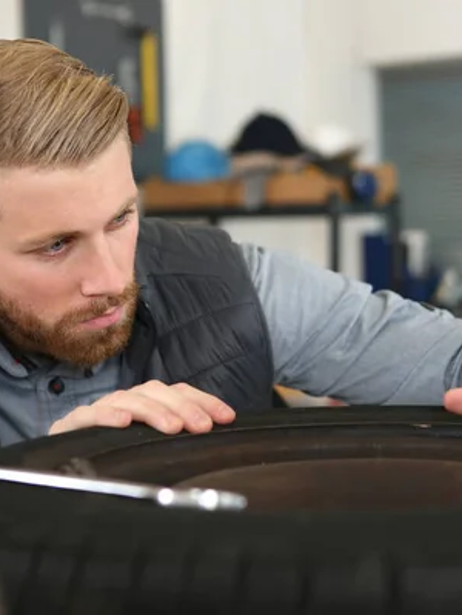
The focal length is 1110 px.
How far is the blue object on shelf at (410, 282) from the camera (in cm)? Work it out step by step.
Endpoints: (362, 257), (440, 277)
True span ~ 31.6 cm
Span in pixels = sqrt((440 - 362)**2 + (277 - 257)**2) = 81 px
Distance from the camera = focal length * true span / span in pixels = 1110 * 31.6 / 81 = 433.0 cm
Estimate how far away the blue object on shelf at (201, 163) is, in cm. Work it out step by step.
Endpoints: (164, 161), (230, 161)
True span ~ 22.8 cm
Span in pixels = 230 - 164 = 66 px
Distance from the camera = focal length * true span / span in pixels = 1110 * 22.8 / 66 = 383.5 cm
